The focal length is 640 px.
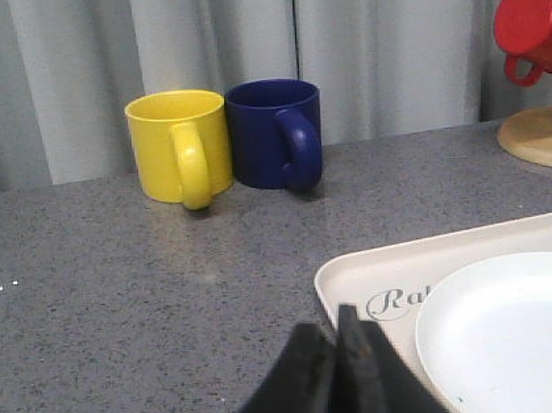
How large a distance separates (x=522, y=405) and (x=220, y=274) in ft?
0.77

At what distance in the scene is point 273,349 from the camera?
1.320 ft

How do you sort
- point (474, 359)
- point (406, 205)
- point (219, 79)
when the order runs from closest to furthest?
point (474, 359) → point (406, 205) → point (219, 79)

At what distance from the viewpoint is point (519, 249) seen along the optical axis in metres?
0.47

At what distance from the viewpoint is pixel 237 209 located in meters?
0.58

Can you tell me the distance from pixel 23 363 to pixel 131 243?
0.14 metres

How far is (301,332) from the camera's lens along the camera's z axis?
0.361ft

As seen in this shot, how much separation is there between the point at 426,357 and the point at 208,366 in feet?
0.43

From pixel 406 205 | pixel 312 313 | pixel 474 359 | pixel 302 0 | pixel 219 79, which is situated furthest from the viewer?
pixel 219 79

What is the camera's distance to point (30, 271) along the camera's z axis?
0.52 m

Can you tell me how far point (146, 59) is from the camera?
62.7 centimetres

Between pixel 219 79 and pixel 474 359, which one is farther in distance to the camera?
pixel 219 79

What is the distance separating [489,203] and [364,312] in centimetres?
18.7

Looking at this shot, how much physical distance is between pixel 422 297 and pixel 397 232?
94 mm

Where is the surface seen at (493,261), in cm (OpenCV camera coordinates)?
(14.7, 3.7, 42.6)

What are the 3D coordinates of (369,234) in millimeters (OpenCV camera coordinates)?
(75, 23, 514)

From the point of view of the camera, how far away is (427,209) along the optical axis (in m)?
0.54

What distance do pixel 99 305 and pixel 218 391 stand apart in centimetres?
13.3

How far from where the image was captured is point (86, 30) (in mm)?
619

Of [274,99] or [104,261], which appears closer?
[104,261]

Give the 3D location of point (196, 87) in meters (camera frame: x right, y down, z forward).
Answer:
(-0.077, -0.117, 0.648)

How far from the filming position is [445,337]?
0.39m
